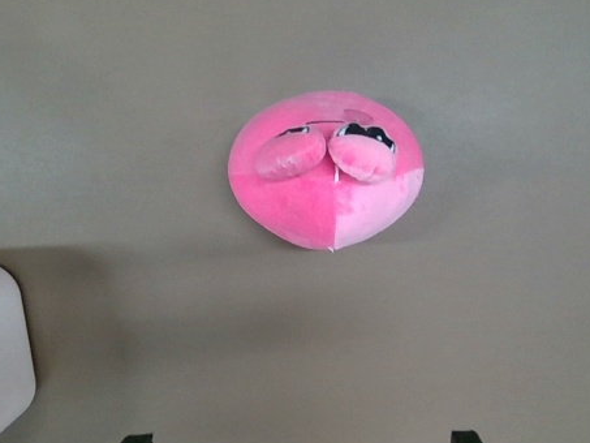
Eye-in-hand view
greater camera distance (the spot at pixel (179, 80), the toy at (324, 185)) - the spot at pixel (179, 80)
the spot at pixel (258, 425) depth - 24.3 inches
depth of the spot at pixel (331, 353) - 23.5 inches
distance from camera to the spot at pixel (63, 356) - 24.9 inches
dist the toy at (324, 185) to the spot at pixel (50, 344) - 16.7 inches
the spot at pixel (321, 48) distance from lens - 22.2 inches
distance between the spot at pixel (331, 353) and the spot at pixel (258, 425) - 5.2 inches
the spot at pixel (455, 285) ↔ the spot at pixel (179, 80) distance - 15.4 inches
